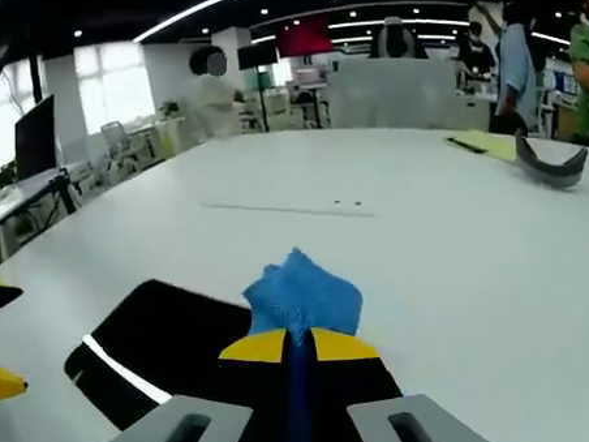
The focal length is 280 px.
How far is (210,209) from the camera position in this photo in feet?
1.48

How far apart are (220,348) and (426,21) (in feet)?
20.14

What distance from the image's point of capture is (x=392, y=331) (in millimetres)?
199

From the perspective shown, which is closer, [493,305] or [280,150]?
[493,305]

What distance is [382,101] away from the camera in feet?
2.83

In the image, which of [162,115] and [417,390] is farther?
[162,115]

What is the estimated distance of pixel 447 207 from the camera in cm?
34.8

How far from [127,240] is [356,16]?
6.12m

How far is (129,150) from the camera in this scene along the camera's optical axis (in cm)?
332.5

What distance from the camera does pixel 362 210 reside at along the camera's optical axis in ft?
1.24

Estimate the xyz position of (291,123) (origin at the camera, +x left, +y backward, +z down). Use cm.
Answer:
(5.0, -463.0, -171.6)

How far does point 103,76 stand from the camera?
3.47m

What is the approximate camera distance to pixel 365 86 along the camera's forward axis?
0.87m

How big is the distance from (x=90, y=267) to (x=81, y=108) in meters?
4.73

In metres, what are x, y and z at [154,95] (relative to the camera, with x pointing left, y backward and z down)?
(2.734, -4.479, -2.431)

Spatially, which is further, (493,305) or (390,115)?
(390,115)

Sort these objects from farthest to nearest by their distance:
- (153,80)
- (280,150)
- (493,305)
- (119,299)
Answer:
(153,80)
(280,150)
(119,299)
(493,305)

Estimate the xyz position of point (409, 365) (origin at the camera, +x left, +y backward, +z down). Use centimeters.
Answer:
(-8.4, -16.8, 10.6)

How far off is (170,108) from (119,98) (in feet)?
4.56

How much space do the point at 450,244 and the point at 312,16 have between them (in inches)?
239.97

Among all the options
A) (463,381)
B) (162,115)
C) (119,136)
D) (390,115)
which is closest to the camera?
(463,381)

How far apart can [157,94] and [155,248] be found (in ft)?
17.94

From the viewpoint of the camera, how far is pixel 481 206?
336 millimetres
